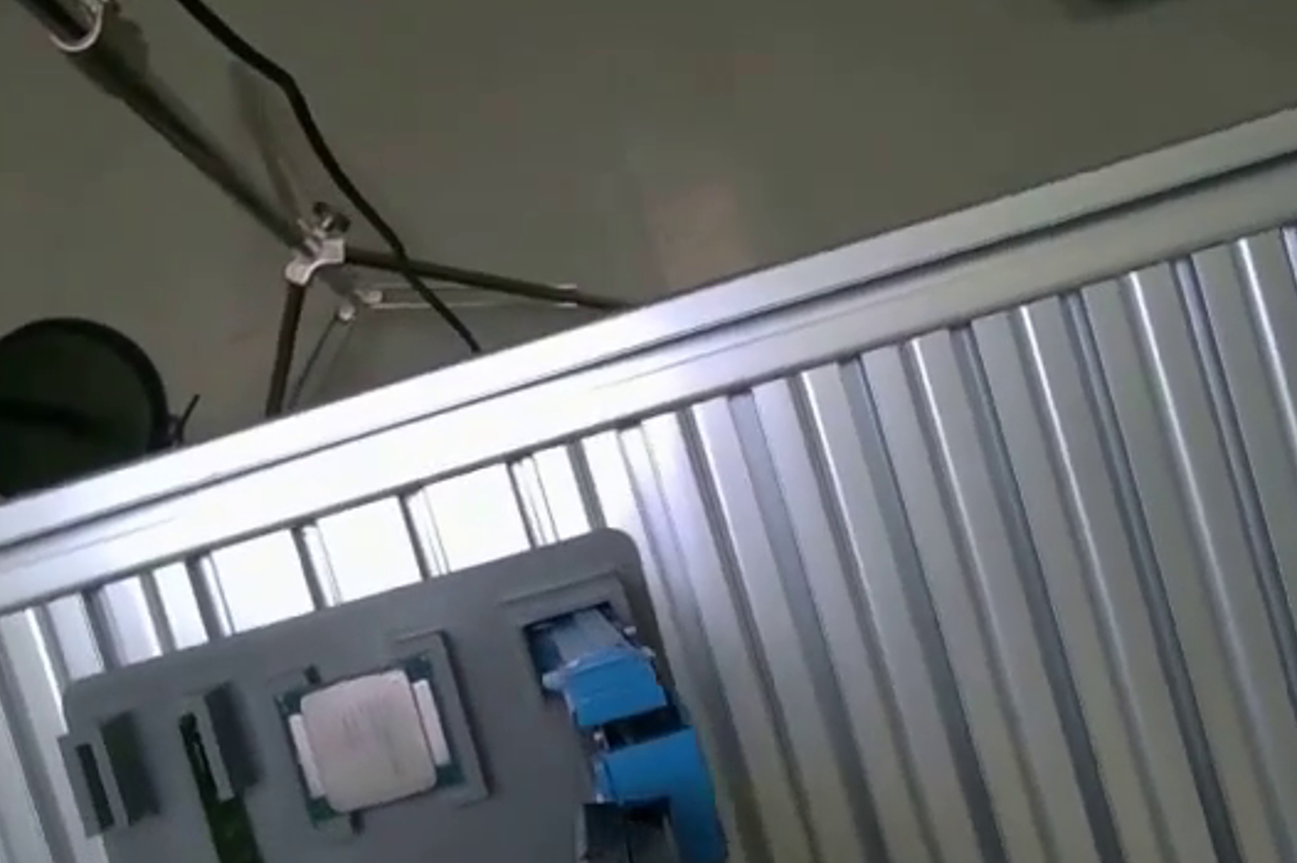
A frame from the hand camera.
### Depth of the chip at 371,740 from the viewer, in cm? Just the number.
33

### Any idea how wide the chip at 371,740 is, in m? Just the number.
0.05

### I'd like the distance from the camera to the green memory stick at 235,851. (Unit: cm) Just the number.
33

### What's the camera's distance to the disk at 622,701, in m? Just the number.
0.19

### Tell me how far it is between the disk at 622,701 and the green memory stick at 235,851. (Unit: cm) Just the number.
19

